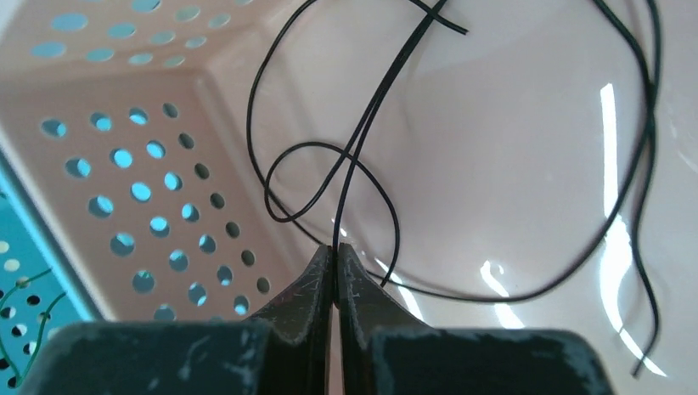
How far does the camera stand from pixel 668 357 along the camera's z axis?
0.134 metres

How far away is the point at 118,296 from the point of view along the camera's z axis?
0.122 metres

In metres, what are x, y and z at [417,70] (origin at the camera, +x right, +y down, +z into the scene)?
(0.025, -0.047, 0.137)

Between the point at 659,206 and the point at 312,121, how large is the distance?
0.130m

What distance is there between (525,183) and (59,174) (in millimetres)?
162

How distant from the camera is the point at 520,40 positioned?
0.121 metres

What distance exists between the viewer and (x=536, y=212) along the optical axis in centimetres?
13.6

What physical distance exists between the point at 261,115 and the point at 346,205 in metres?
0.057

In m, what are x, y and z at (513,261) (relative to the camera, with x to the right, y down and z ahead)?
(0.065, 0.025, 0.145)

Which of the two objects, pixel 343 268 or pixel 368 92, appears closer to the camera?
pixel 343 268

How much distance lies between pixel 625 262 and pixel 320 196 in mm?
120

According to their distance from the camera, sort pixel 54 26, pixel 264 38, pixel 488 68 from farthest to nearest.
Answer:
pixel 264 38, pixel 488 68, pixel 54 26

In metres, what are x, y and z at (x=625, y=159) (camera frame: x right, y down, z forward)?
(0.091, -0.013, 0.120)

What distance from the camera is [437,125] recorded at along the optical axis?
140mm

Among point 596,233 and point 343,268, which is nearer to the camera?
point 343,268

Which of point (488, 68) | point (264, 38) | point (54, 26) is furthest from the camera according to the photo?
point (264, 38)

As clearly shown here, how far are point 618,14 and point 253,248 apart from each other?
16.4 centimetres

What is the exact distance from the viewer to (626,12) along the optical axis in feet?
0.357

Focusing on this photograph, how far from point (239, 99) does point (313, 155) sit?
44mm

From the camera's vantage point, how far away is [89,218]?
0.123 metres

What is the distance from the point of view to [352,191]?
162mm

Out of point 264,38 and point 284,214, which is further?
point 284,214

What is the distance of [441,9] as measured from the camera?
12.8 cm
